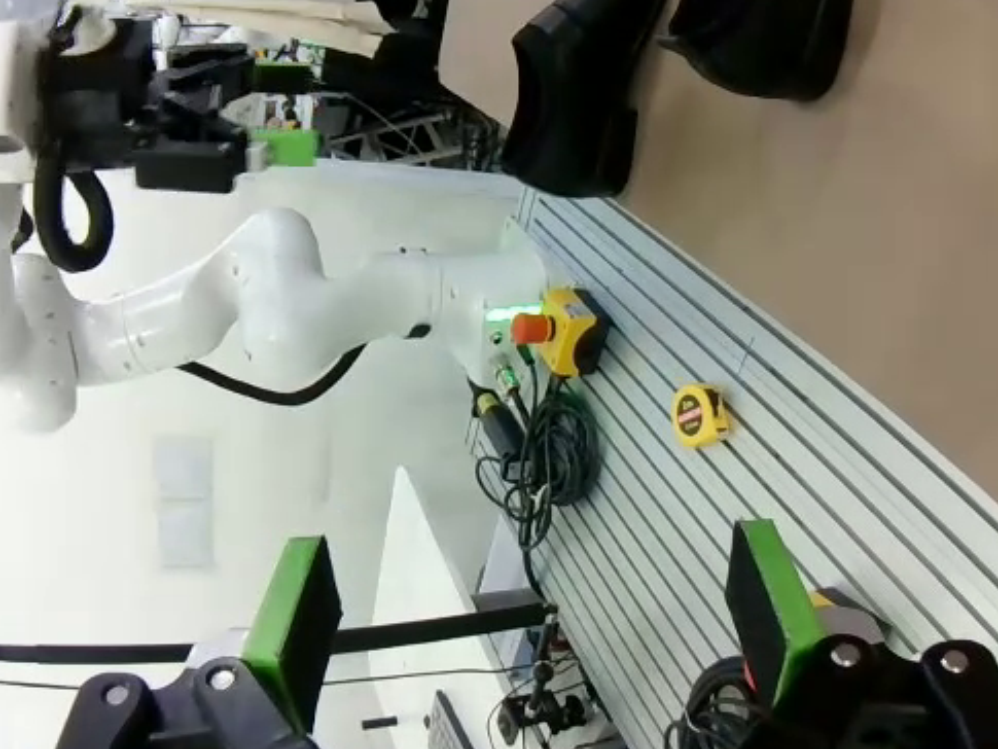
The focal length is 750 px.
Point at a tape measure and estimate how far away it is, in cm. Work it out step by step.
Pixel: (704, 426)
Opposite edges: (692, 384), (707, 444)
Size in pixels = √((707 − 692)² + (444 − 384)²) = 62 px
Physical size ≈ 5.9 cm
Distance from the camera = focal length × physical size / size in pixels = 750 × 5.9 / 62 = 71.4 cm
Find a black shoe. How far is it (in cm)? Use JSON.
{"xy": [571, 140], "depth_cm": 54.7}
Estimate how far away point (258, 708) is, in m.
0.086
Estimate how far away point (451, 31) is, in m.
0.963
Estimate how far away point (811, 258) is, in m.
0.410
